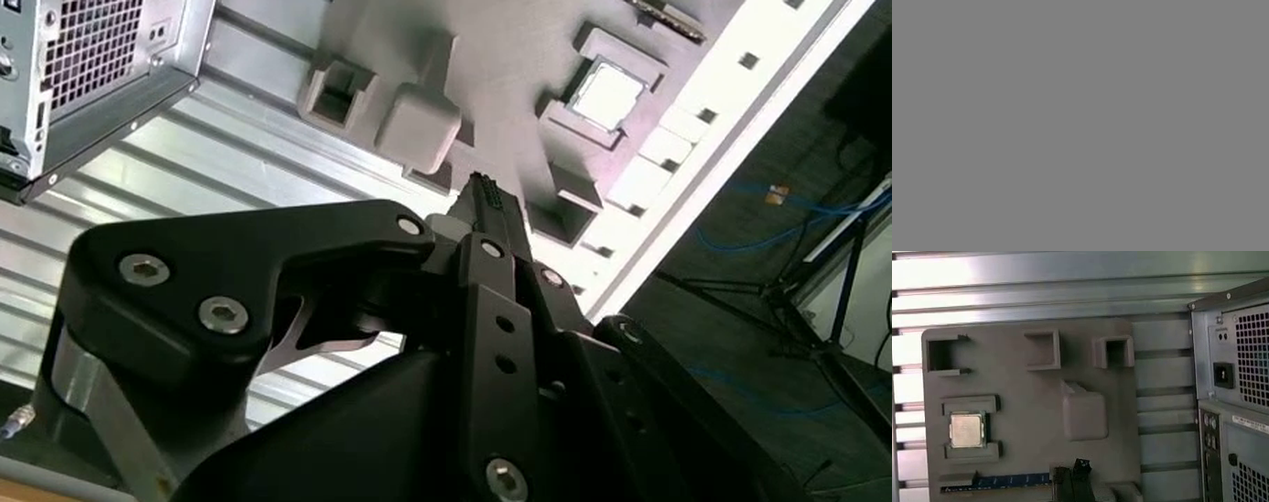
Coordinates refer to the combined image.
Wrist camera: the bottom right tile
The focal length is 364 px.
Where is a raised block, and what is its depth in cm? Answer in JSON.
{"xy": [1084, 410], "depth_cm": 23.7}
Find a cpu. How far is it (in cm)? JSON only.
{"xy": [966, 431], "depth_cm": 36.0}
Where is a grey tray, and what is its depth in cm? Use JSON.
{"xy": [1021, 392], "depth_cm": 37.6}
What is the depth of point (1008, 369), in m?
0.377
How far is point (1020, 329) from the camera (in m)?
0.379
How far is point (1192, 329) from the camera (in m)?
0.380
